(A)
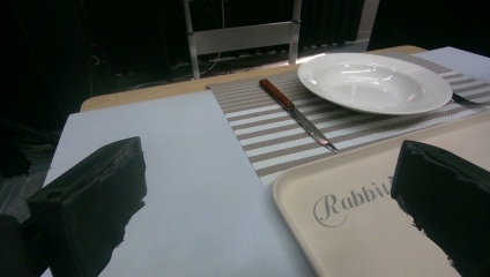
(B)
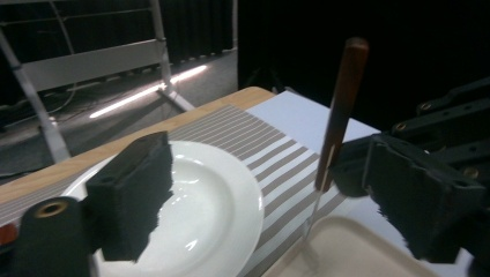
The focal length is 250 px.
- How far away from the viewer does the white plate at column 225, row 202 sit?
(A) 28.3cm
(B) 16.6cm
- A
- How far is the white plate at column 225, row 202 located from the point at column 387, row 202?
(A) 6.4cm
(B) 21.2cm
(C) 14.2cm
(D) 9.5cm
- B
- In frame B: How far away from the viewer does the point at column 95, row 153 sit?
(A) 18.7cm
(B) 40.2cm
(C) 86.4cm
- B
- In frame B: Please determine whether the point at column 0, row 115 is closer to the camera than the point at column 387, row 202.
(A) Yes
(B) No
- B
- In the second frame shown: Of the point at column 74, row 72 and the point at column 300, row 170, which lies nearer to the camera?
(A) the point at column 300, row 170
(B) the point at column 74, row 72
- A
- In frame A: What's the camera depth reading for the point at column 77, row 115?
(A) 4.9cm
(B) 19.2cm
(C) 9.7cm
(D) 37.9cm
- D
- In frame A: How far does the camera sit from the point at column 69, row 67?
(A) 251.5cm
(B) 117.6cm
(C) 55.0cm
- B
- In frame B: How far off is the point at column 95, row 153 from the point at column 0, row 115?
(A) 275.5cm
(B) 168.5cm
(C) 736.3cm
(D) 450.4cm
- B
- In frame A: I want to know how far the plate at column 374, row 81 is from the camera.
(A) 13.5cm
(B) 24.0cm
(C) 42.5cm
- C
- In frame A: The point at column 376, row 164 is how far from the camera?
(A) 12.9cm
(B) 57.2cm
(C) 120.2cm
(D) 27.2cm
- D
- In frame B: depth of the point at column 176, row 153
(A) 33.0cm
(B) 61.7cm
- A
